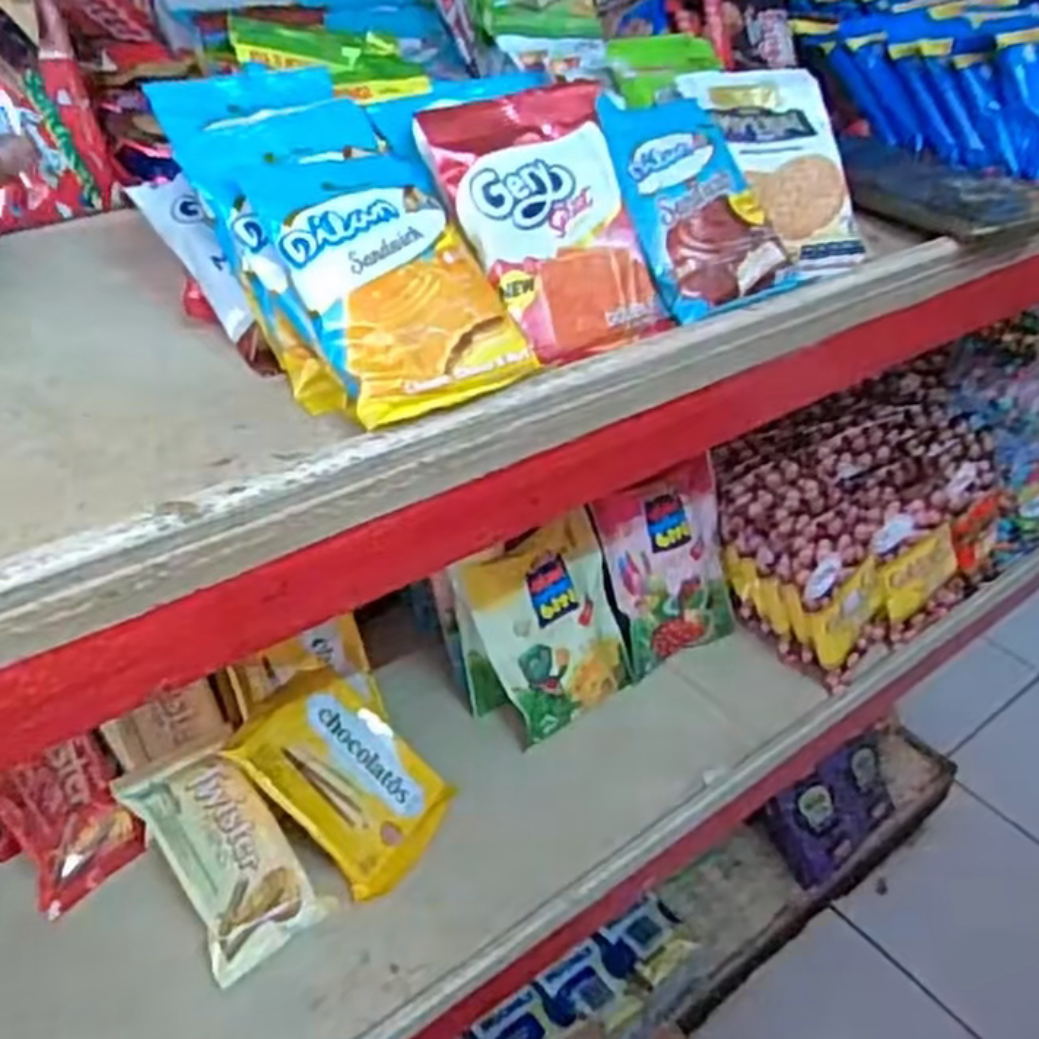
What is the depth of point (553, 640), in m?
0.678
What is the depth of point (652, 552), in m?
0.765
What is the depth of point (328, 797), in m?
0.630
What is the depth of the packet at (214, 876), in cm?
60.4
